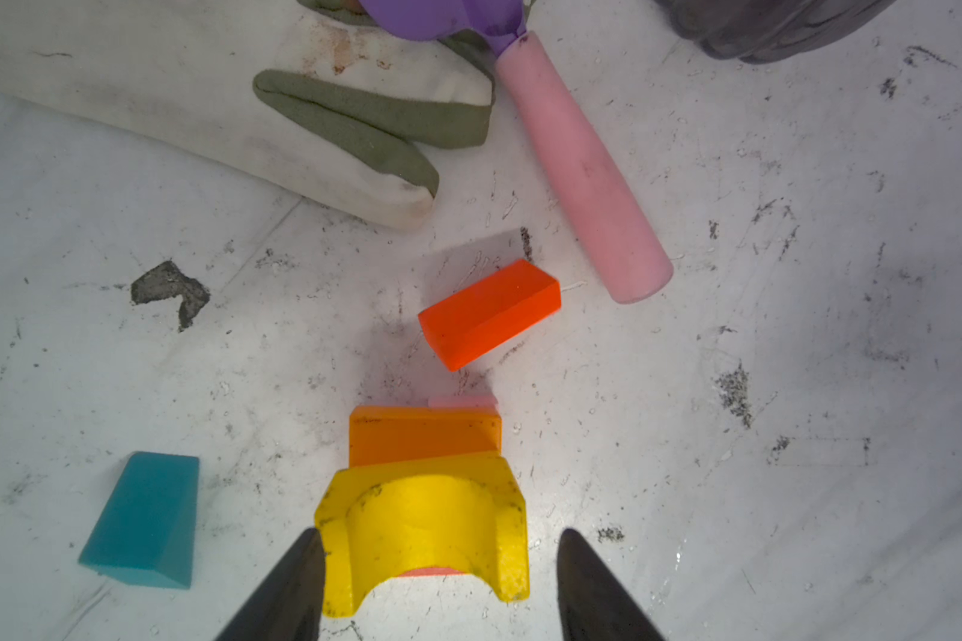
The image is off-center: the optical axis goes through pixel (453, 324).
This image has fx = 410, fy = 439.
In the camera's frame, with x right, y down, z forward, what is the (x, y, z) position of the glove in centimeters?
(-12.3, -9.5, 15.8)
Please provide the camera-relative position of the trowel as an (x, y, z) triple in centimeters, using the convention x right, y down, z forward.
(5.1, -5.1, 14.9)
